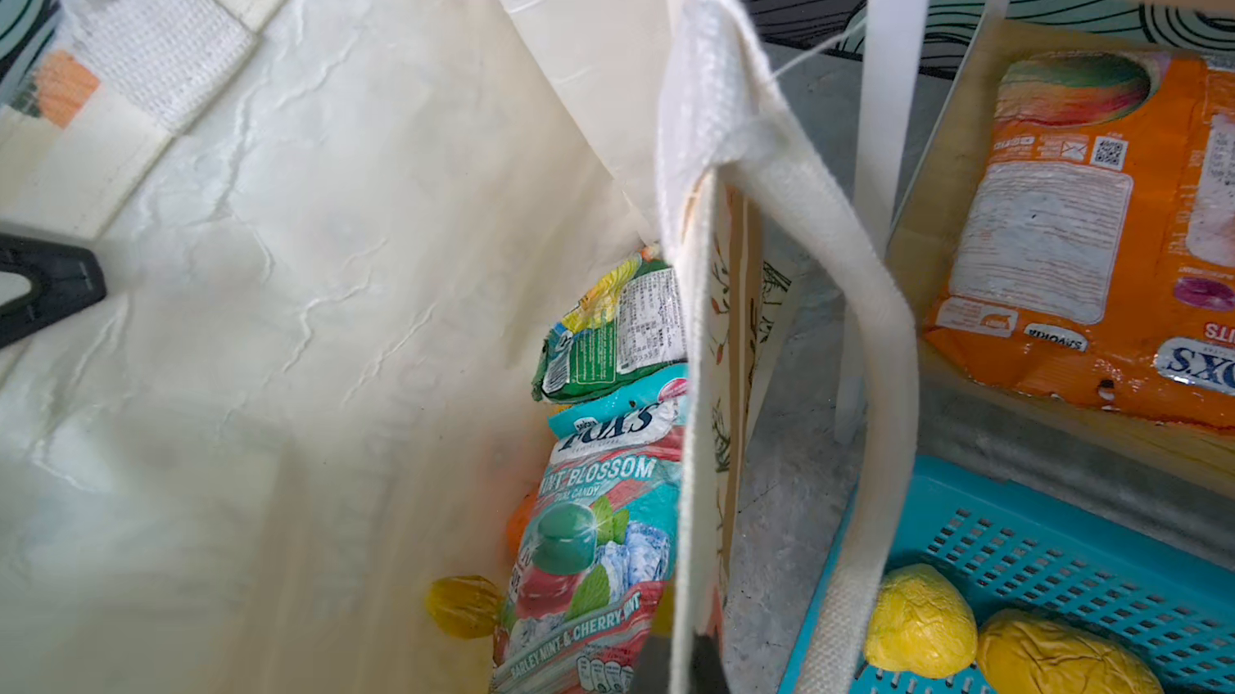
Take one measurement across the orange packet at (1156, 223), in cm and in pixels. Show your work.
True span ≈ 14.1 cm
Endpoints: (1119, 413), (1190, 56)
Span in the image = √((1190 − 1119)² + (413 − 56)²) = 364 px
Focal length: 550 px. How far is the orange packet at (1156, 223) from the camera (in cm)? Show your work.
Depth = focal length × true span ÷ span in the image = 550 × 14.1 ÷ 364 = 21.3 cm
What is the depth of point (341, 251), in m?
0.229
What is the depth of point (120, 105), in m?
0.170
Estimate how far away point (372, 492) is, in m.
0.267
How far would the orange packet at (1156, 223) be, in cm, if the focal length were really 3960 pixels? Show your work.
Depth = focal length × true span ÷ span in the image = 3960 × 14.1 ÷ 364 = 153.4 cm
